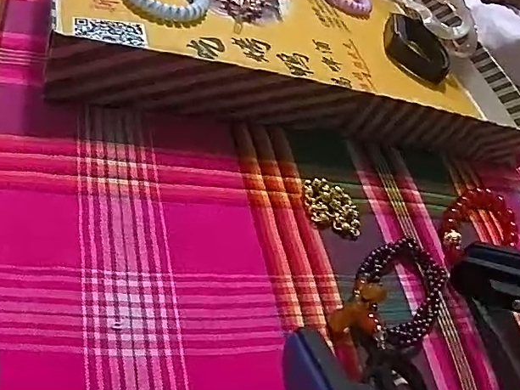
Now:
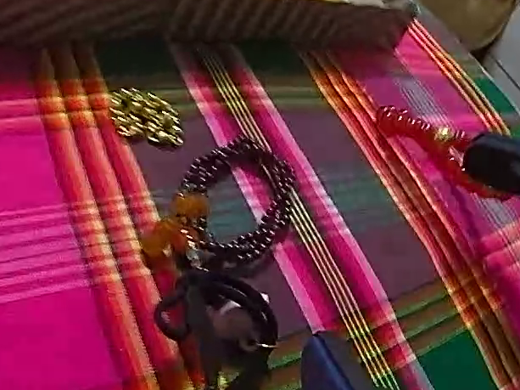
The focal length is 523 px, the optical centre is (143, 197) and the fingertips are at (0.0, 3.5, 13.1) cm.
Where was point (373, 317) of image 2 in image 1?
out of view
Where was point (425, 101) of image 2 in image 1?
out of view
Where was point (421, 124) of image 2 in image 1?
out of view
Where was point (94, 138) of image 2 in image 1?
[290, 218]
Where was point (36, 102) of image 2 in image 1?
[240, 176]
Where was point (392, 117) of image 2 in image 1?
[514, 232]
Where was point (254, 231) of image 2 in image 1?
[412, 321]
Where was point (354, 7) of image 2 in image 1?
[496, 127]
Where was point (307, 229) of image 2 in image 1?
[447, 324]
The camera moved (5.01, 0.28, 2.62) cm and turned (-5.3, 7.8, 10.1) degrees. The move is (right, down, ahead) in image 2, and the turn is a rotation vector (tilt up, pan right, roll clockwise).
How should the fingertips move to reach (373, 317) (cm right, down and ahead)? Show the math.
In image 1: out of view, so can't triangulate
Depth ≈ 17.5 cm
Right of the camera ≈ 8.4 cm
Down from the camera ≈ 4.4 cm
From the fingertips = (right, down, depth) - fingertips = (8.4, 4.4, 17.5) - (0.0, 3.5, 13.1) = (8.4, 0.9, 4.4) cm
Between the fingers? no
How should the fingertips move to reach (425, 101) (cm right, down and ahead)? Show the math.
In image 1: out of view, so can't triangulate
Depth ≈ 27.8 cm
Right of the camera ≈ 17.0 cm
Down from the camera ≈ -5.8 cm
From the fingertips = (right, down, depth) - fingertips = (17.0, -5.8, 27.8) - (0.0, 3.5, 13.1) = (17.0, -9.3, 14.7) cm
Between the fingers? no
